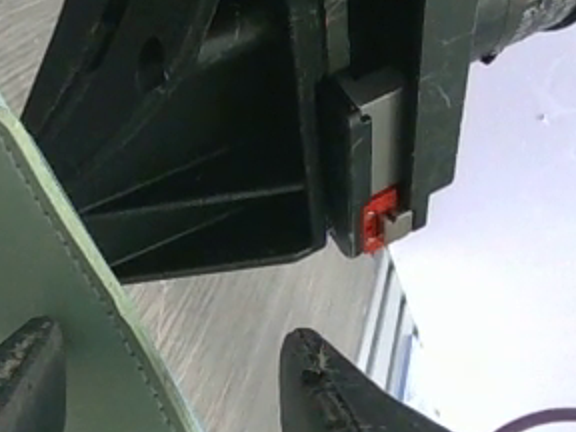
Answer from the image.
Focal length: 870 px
What depth would a depth sensor at the camera report for the surface at (x=345, y=203), in inches? Tell me briefly. Answer: That's 6.6 inches.
How far is the surface at (x=45, y=377) from me, looking through this camera, in inches? Tell me briefly. Answer: Somewhere near 4.8 inches.
Distance of the surface at (x=513, y=217) from the lens, in inches? Tell me briefly. Answer: The depth is 24.9 inches.
So which is further, the surface at (x=335, y=9) or the surface at (x=445, y=261)? Tell me briefly. Answer: The surface at (x=445, y=261) is the farther one.
Find the depth of the surface at (x=341, y=217). Give it in inches. Tell me briefly. Answer: The camera is 6.9 inches from the surface at (x=341, y=217).
Depth to the surface at (x=149, y=225), please. Give it in inches. Tell me briefly. Answer: The camera is 7.1 inches from the surface at (x=149, y=225).
How far apart are the surface at (x=341, y=217) and the surface at (x=45, y=377) in real space, point to point, in inches? Tell me briefly. Answer: I get 2.9 inches.
